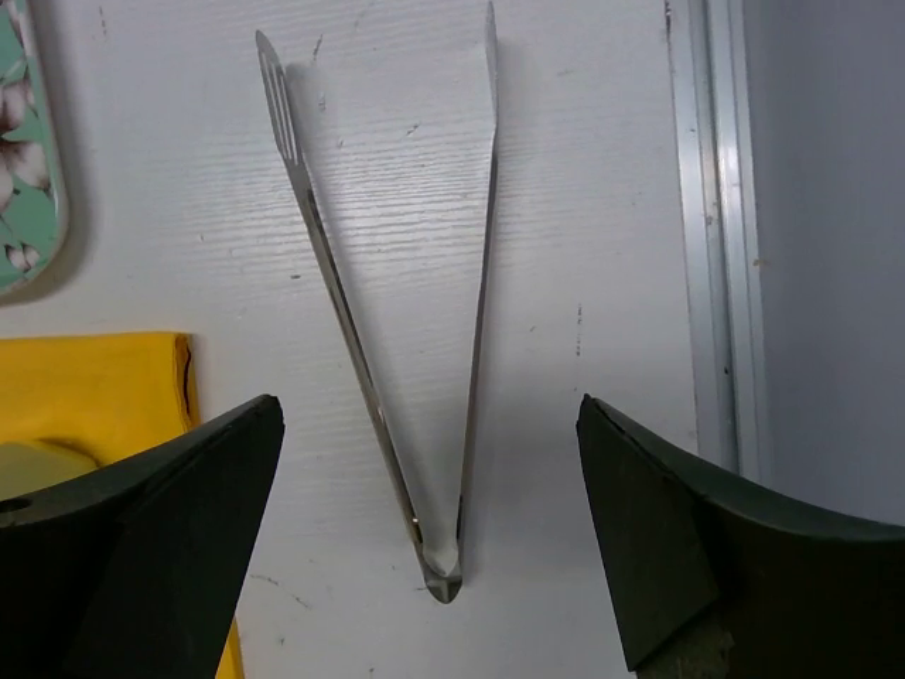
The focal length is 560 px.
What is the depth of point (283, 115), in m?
0.27
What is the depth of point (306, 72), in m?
0.26
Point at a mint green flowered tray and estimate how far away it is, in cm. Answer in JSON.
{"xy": [33, 197], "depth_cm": 27.4}
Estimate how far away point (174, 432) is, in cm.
27.5
